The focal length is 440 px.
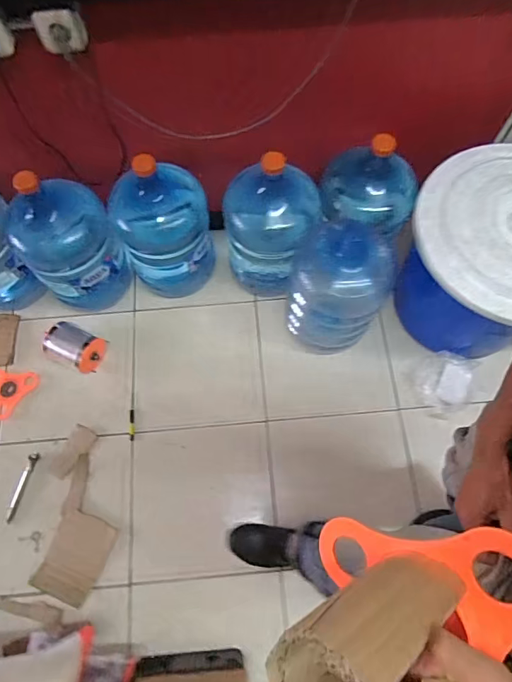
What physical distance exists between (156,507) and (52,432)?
40.4cm

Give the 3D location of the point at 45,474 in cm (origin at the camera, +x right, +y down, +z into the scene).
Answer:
(-62.8, 39.8, 130.4)

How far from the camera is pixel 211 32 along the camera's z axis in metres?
0.975

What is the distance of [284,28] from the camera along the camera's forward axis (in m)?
0.969

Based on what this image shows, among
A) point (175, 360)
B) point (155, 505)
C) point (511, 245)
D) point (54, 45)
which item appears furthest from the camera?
point (175, 360)

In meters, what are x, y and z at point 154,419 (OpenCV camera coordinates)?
(-0.312, 0.240, 1.343)

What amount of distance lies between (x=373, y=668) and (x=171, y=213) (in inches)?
48.71

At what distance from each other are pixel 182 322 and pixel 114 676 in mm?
927

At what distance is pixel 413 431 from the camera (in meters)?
1.305

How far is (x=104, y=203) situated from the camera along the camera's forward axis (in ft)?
4.321

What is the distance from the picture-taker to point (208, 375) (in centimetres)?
139.0

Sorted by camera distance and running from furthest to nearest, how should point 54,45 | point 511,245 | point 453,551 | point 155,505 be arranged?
point 155,505 → point 511,245 → point 54,45 → point 453,551

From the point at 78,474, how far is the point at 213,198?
1.004 m

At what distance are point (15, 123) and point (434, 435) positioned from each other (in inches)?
55.52

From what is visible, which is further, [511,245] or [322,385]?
[322,385]

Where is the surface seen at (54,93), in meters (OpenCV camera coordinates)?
(-0.470, -0.577, 1.016)

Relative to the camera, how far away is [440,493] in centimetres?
123.5

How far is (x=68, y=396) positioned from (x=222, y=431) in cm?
49.6

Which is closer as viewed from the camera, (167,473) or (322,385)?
(167,473)

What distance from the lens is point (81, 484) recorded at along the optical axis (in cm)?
124.0

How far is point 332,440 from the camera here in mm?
1313

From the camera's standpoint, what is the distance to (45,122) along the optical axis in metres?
1.093
